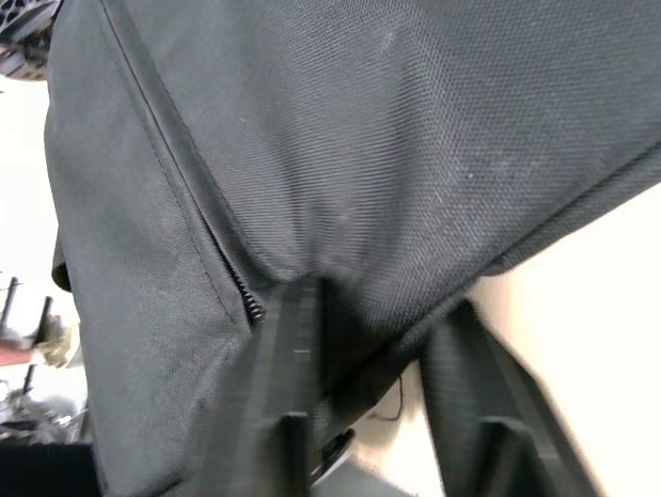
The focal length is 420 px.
1. How far is it from the spot at pixel [245, 294] over to the spot at pixel [244, 154]?
[a] 1.5 inches
[b] 2.6 inches
a
2. How far away from the viewer does the spot at pixel [441, 72] sit?
[a] 3.0 inches
[b] 1.1 inches
[c] 1.8 inches
a
3. Check whether the distance from the camera to the spot at pixel [101, 40] is below 4 inches.
[a] No
[b] Yes
a
4. Find the distance between the spot at pixel [532, 47] and the camera.
[a] 1.4 inches
[b] 2.7 inches
b
5. Can you tell how far the spot at pixel [245, 294] is from the camera?
[a] 4.1 inches
[b] 7.8 inches
a
